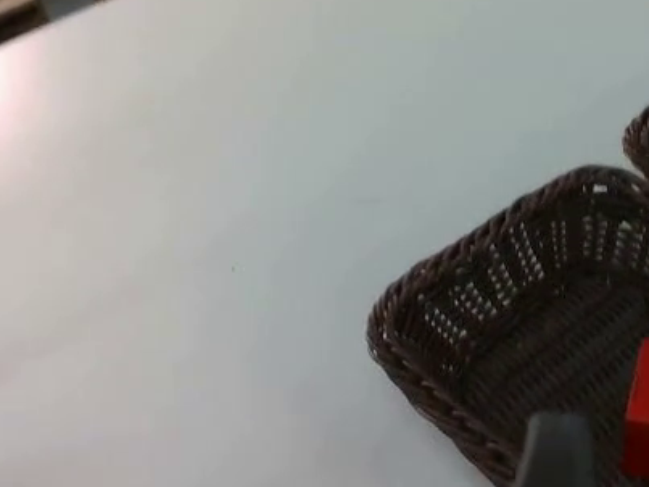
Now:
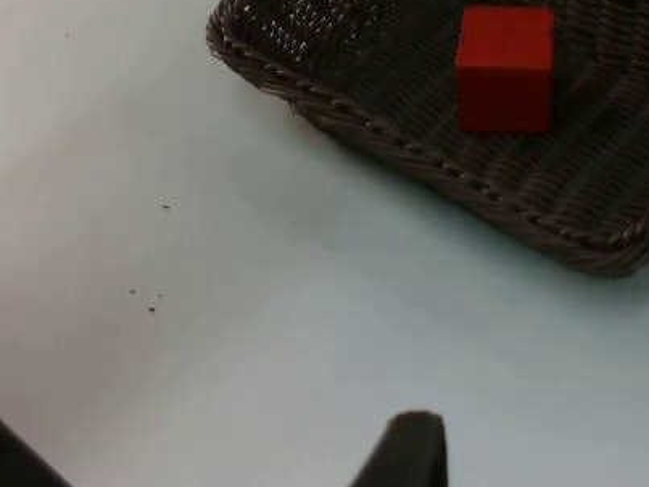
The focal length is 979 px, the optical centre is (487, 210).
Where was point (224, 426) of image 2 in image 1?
out of view
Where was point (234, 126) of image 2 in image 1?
[379, 410]
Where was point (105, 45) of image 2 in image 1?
[266, 286]
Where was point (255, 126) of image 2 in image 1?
[400, 414]
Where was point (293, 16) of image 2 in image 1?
[458, 303]
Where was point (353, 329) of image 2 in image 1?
out of view
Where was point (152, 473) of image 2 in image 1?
out of view
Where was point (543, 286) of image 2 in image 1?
out of view
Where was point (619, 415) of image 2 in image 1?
out of view
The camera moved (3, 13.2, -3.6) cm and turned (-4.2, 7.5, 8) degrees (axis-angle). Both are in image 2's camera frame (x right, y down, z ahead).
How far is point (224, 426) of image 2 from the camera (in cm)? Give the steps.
Same point in image 1: out of view, so can't triangulate
Estimated depth: about 44.4 cm
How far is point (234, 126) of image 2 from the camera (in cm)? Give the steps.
Same point in image 1: (379, 410)
Lens distortion: small
Without the rotation = (379, 410) rotated by (4.2, -7.5, -8) degrees = (274, 362)
Parallax in y = 362 - 126 = 236 px
Pixels from centre = 362 - 210 = 152 px
Depth = (focal length * move down - pixels from centre * move ahead) / parallax = (979 * 13.2 - 152 * (-3.6)) / 236 = (12922.8 - (-547.2)) / 236 = 13470 / 236 = 57.1 cm
